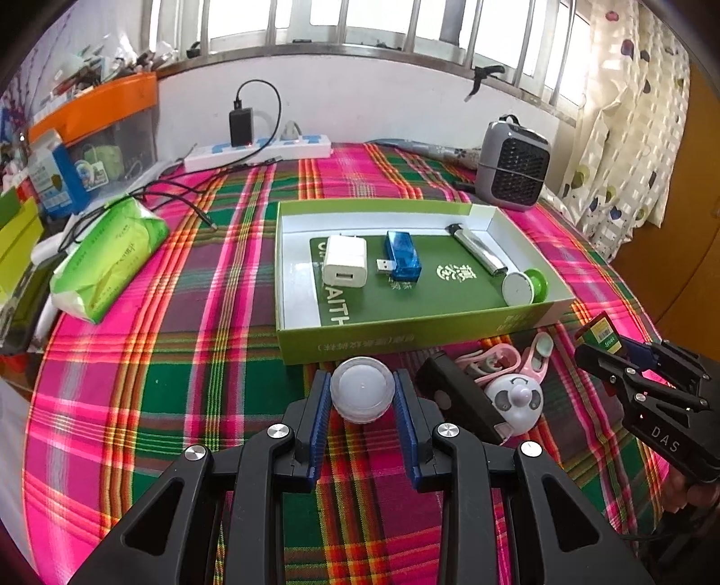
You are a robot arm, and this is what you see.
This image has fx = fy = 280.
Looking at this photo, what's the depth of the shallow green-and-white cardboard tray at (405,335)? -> 16.5 centimetres
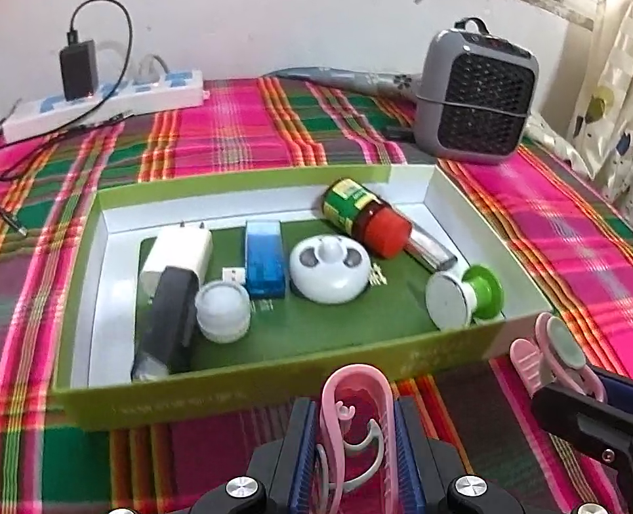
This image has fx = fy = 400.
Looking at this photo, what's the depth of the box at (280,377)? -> 15.7 centimetres
